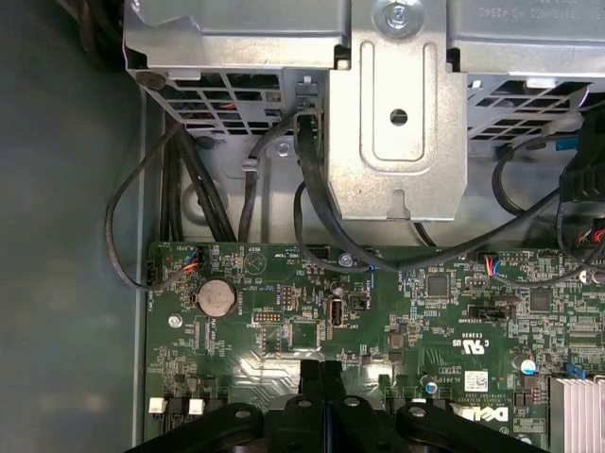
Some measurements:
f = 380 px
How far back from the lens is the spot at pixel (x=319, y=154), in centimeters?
14.7cm
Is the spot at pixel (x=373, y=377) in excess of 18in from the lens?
No
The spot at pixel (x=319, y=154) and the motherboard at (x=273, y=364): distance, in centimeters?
12.2cm
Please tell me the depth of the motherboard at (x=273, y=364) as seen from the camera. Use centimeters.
20.8cm
